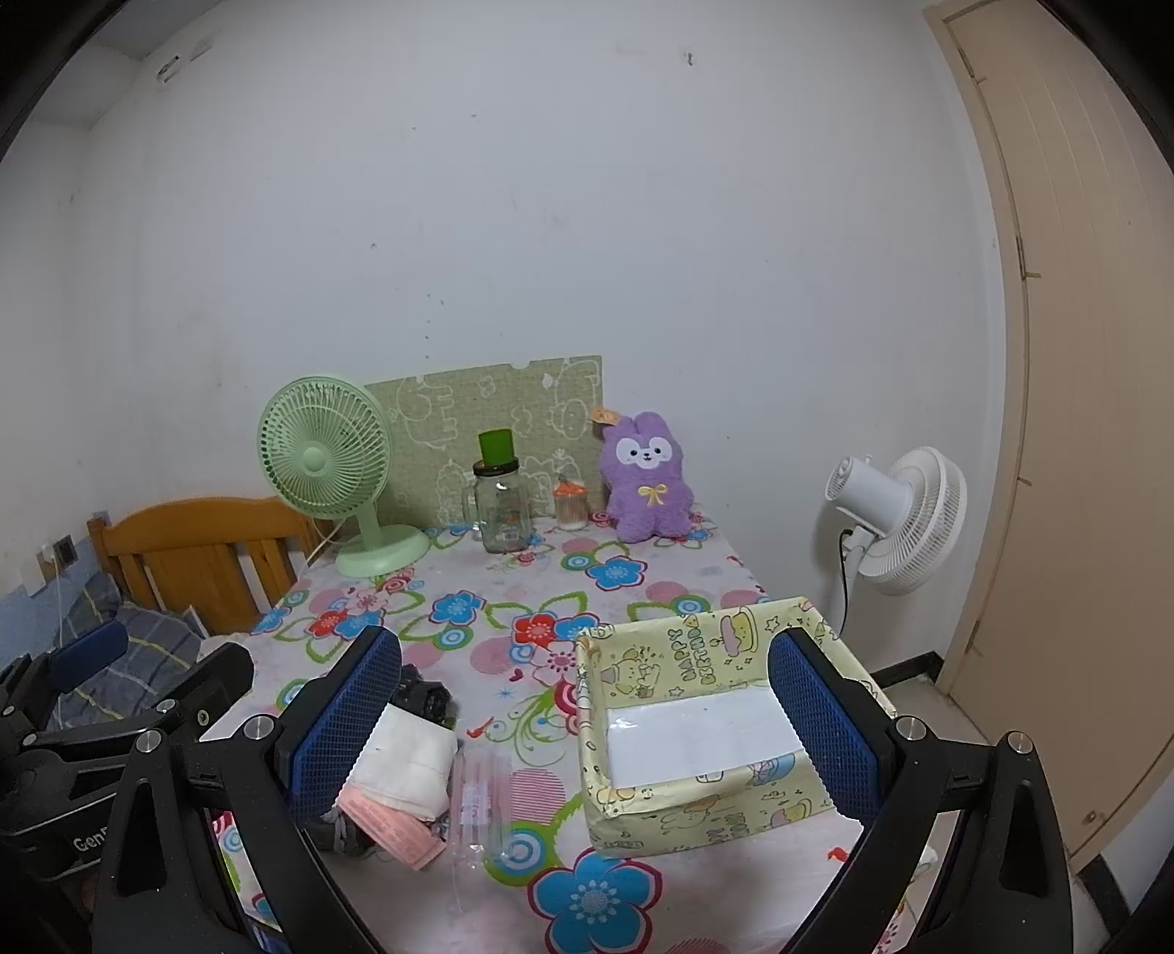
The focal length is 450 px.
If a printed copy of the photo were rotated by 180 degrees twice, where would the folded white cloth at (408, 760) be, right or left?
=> left
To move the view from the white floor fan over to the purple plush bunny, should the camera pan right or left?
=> left
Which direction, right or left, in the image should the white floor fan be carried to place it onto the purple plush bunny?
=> left
